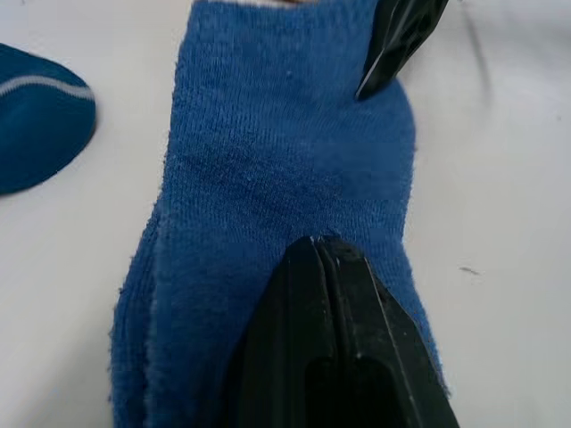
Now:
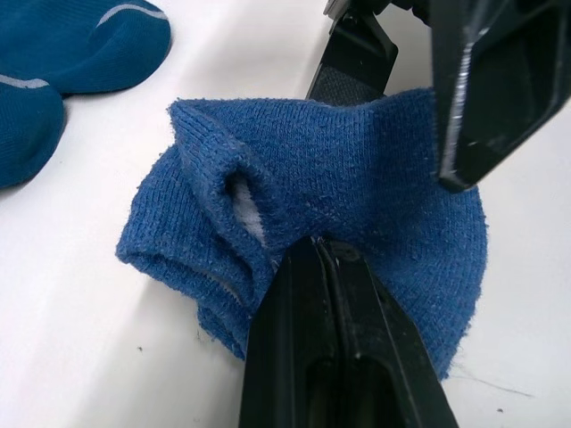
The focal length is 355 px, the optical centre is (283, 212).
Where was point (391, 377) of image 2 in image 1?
on the gripper
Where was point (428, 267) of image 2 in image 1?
moved
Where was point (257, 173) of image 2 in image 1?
moved
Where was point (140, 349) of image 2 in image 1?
out of view
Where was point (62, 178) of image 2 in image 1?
out of view
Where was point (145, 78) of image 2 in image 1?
[48, 178]
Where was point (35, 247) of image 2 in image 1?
out of view
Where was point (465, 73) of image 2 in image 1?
moved
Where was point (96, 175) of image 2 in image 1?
out of view
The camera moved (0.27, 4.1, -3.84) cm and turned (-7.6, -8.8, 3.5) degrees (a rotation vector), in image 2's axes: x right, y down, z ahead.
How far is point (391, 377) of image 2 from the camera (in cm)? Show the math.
In image 1: it moves with the camera, so can't triangulate
Depth ≈ 5.3 cm
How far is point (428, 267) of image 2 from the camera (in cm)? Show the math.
In image 1: it moved, so can't triangulate
Depth ≈ 8.4 cm
